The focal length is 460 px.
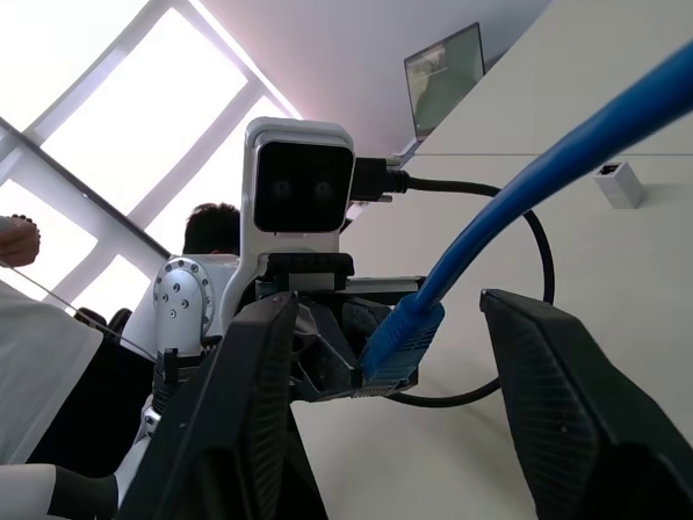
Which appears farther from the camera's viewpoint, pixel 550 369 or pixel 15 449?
pixel 15 449

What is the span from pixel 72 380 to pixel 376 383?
983mm

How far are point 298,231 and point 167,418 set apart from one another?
0.474 ft

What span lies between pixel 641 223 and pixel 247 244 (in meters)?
0.285

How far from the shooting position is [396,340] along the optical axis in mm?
110

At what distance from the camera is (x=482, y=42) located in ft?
3.570

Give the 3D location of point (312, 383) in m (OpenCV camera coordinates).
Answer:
(-0.012, 0.044, 0.161)

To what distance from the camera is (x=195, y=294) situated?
270 millimetres

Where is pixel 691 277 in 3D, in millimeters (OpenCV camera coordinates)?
(207, 11, 272)

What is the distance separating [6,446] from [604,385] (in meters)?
1.064

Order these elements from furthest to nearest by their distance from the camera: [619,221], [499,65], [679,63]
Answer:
[499,65], [619,221], [679,63]

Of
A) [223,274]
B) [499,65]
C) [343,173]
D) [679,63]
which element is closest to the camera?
[679,63]

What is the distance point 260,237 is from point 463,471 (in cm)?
21.0

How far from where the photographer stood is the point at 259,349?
71 millimetres

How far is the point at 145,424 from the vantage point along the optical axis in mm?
322

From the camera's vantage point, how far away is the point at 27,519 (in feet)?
0.948

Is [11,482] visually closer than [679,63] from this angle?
No

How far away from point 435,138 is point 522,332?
716 mm

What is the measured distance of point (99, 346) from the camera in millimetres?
945

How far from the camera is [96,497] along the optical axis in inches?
12.44

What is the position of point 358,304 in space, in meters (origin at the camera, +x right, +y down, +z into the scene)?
(0.005, 0.018, 0.184)

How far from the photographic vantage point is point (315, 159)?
0.189 m

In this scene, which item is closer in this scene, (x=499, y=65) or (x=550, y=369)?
(x=550, y=369)
